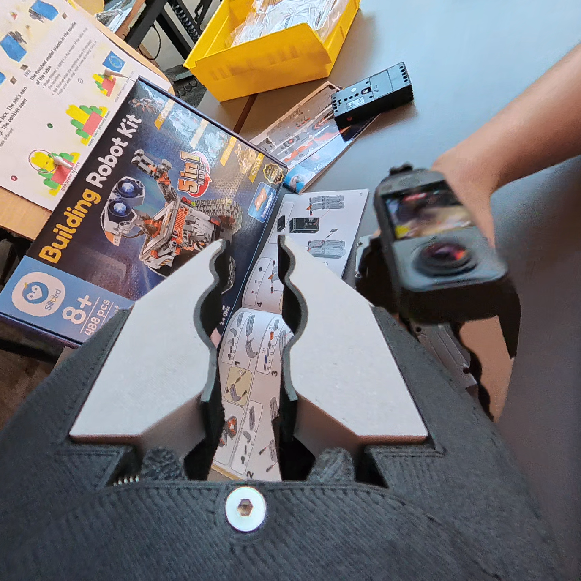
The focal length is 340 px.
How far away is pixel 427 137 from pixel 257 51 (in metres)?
0.336

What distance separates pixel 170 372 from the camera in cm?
7.5

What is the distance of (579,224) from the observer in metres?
0.328

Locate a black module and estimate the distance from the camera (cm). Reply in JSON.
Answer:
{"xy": [372, 94], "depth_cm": 47.2}

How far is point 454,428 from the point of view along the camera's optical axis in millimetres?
70

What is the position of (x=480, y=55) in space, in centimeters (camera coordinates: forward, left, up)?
(45.7, -24.4, 31.0)

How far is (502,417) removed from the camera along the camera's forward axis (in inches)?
11.52

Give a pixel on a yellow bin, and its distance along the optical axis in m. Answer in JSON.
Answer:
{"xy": [271, 42], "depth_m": 0.533}

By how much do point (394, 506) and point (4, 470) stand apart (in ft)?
0.212

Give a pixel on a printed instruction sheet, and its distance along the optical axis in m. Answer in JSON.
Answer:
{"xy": [258, 349], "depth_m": 0.391}

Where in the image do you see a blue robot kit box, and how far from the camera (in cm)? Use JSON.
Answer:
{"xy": [149, 208], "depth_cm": 37.5}

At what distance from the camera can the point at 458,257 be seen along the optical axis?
154 mm

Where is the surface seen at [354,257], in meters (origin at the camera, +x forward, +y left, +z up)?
(0.408, -0.072, 0.041)

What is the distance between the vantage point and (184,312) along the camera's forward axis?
92 mm

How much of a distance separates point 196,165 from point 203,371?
0.388 m

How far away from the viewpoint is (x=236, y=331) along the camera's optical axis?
1.354ft

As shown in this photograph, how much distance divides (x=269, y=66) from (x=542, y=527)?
684mm

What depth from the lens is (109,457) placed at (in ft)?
0.194
